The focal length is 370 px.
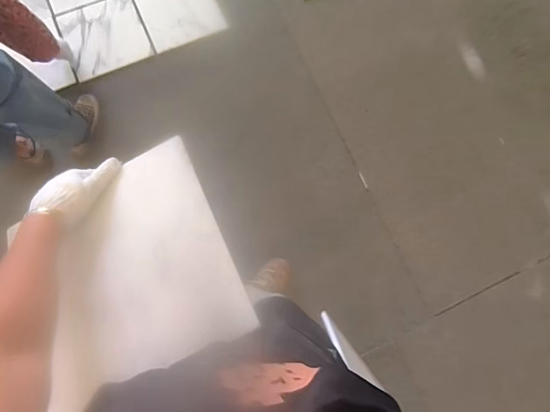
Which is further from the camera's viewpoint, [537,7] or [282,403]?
[537,7]

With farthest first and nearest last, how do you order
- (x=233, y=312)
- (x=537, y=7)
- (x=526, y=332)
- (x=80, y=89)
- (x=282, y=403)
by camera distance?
(x=526, y=332)
(x=537, y=7)
(x=80, y=89)
(x=233, y=312)
(x=282, y=403)

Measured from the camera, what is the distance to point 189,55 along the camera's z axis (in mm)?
1367

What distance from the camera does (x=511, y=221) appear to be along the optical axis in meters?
1.599

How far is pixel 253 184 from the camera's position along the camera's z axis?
1469 millimetres

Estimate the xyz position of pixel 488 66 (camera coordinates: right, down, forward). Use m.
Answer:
(0.935, -0.621, 1.632)

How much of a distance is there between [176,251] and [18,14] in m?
0.858

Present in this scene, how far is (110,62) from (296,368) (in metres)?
1.328

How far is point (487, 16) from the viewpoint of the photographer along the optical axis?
1591 millimetres

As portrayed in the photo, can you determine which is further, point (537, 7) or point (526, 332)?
point (526, 332)

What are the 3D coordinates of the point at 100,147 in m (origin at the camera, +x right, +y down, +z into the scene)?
(-0.637, -0.215, 1.287)

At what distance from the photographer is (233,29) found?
137.0cm

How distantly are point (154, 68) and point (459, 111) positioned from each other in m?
1.268

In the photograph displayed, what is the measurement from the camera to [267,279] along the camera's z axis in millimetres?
1255

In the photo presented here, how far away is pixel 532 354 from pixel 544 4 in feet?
4.741

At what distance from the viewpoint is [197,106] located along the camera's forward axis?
141.6 cm

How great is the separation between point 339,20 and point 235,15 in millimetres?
452

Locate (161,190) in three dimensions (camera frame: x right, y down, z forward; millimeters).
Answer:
(-162, -24, 513)

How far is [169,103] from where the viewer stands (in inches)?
54.72

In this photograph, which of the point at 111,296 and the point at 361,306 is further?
the point at 361,306

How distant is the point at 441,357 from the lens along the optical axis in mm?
1880

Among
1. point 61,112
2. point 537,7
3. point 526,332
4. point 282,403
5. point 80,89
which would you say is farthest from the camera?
point 526,332

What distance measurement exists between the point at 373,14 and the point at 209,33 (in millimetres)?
711
